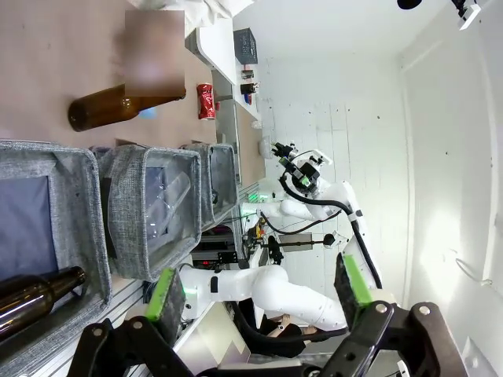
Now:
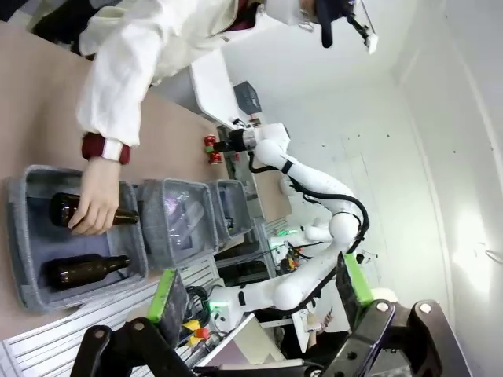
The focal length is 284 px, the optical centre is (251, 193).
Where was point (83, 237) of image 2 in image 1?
[15, 243]
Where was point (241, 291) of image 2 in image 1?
[215, 276]
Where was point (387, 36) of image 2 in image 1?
[407, 20]
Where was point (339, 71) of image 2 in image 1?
[344, 40]
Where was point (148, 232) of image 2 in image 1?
[113, 227]
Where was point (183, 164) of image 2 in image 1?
[169, 118]
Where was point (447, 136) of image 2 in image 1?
[443, 135]
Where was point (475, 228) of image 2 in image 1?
[449, 233]
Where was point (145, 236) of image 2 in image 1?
[109, 235]
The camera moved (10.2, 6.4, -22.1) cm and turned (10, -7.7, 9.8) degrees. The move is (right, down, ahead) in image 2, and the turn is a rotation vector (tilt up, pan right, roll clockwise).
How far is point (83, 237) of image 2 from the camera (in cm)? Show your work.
In image 1: (15, 243)
Lens distortion: too large to triangulate
Depth by eye ≈ 49.9 cm
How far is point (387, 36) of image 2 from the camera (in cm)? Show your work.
In image 1: (407, 20)
Lens distortion: too large to triangulate
Depth by eye ≈ 231.8 cm
